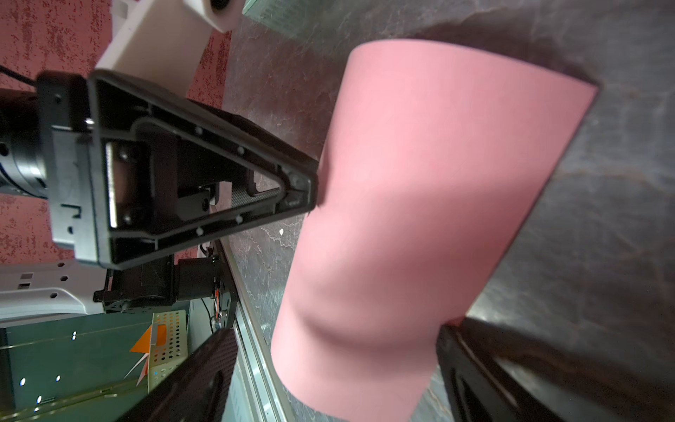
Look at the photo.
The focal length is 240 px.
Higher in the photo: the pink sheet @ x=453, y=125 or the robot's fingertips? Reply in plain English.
In the photo, the pink sheet @ x=453, y=125 appears higher than the robot's fingertips.
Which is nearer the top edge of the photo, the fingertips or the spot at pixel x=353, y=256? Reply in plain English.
The spot at pixel x=353, y=256 is closer to the top edge than the fingertips.
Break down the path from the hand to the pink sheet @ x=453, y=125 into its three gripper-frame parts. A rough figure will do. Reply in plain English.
Measured from the fingertips in the gripper frame, the pink sheet @ x=453, y=125 lies 39 mm right, 75 mm up and 19 mm forward.
